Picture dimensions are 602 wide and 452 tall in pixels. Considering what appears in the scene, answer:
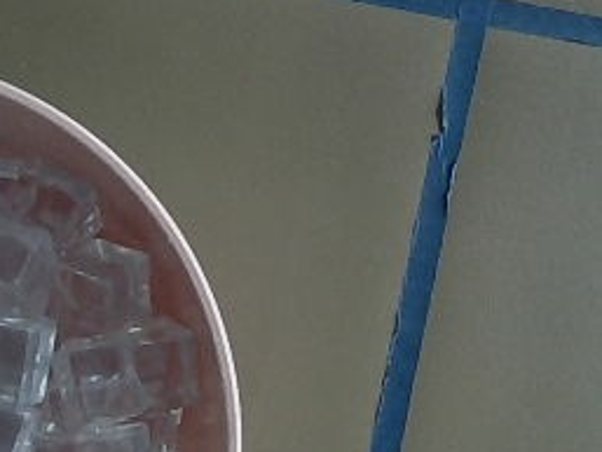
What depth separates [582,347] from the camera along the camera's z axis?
364mm

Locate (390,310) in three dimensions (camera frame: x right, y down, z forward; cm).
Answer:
(3.0, 2.9, 36.6)

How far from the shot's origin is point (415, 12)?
0.372m

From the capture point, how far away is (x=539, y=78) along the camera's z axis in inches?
14.57

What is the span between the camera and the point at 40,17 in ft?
1.230

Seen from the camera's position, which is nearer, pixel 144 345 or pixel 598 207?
pixel 144 345

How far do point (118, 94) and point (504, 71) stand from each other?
0.132 metres

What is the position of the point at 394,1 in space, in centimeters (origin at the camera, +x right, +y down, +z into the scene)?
(3.2, -7.6, 37.3)

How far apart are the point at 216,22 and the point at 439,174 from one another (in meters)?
0.092

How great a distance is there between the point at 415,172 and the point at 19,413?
0.152 metres

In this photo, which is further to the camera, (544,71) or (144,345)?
(544,71)

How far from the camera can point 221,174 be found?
0.370 meters

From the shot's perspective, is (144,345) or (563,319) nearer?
(144,345)

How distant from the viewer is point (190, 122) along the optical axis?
1.219 ft

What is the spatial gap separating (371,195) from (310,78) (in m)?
0.045

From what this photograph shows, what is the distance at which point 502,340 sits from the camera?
1.197ft

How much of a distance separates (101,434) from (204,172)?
0.101 meters

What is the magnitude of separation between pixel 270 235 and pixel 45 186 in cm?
8.1

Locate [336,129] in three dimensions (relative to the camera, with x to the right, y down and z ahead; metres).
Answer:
(0.012, -0.033, 0.370)

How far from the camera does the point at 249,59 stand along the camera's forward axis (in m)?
0.372

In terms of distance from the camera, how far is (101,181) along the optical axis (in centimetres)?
30.9
